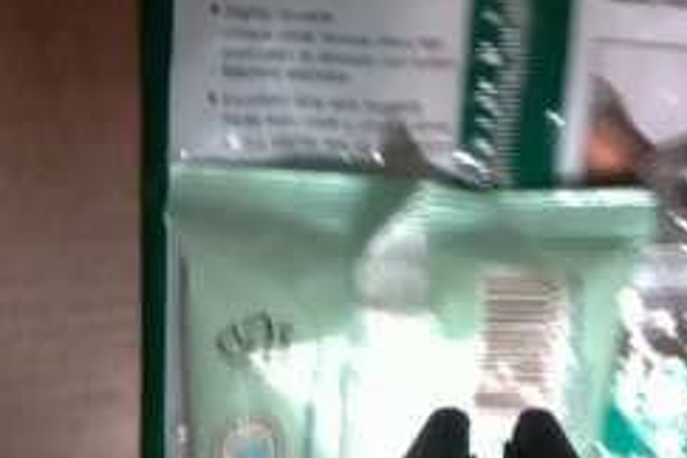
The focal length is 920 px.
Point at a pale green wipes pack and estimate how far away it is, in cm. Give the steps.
Position in the image: (391, 301)
Edges: (176, 404), (603, 404)
Span in the image = 603 - 176 = 427 px
Real span ≈ 7.4 cm
Distance = focal length * real span / span in the image = 920 * 7.4 / 427 = 15.9 cm
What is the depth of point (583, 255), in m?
0.168
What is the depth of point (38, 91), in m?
0.155
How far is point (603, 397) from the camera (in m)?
0.169
